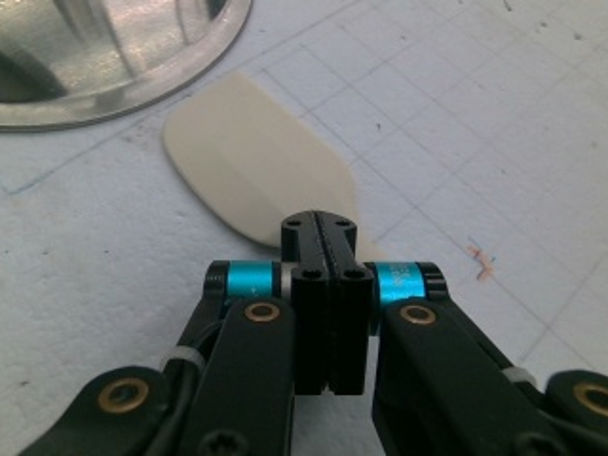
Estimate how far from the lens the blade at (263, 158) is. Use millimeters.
127 millimeters
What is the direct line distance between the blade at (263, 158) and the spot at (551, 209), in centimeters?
9.2 centimeters
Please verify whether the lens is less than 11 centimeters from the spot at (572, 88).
nope
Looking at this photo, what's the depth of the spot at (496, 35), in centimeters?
17.1 centimeters
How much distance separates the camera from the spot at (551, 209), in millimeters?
134 millimeters
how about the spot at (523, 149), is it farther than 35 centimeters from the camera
nope
